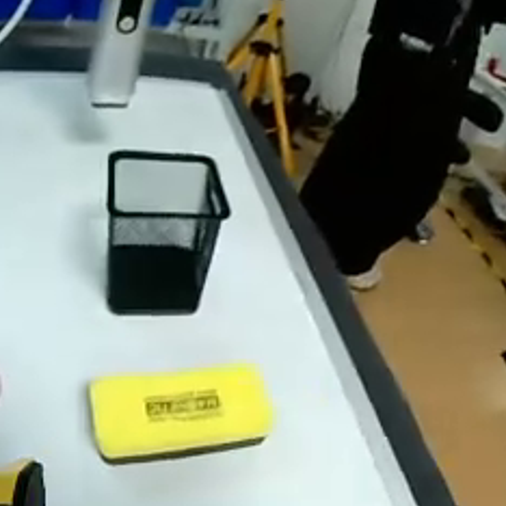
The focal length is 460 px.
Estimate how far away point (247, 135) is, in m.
0.591
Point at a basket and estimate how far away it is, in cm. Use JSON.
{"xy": [167, 232], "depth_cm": 28.0}
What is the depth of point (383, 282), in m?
1.796
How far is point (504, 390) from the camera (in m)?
1.553
